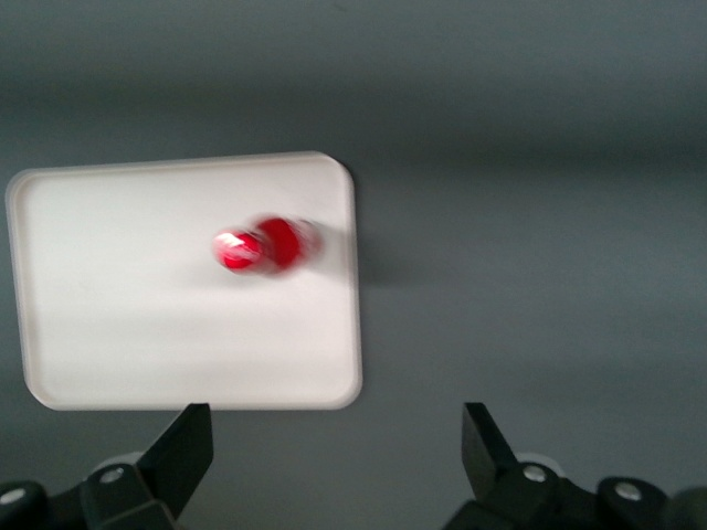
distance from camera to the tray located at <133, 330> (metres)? 0.463 m.
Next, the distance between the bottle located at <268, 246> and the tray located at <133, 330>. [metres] About 0.265 m apart.
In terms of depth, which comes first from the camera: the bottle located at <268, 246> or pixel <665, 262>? Closer: the bottle located at <268, 246>
